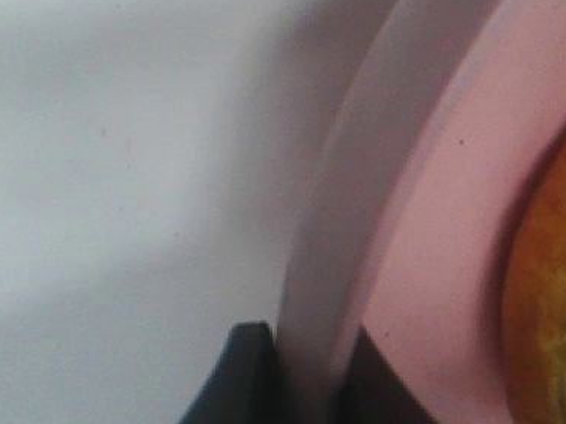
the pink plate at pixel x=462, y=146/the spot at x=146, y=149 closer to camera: The pink plate at pixel x=462, y=146
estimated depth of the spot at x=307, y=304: 9.0 centimetres
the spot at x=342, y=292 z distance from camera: 8.1 centimetres
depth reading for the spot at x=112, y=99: 15.0 centimetres
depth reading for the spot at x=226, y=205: 16.9 centimetres
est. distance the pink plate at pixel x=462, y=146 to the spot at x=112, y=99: 7.2 centimetres
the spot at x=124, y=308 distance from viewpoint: 16.7 centimetres
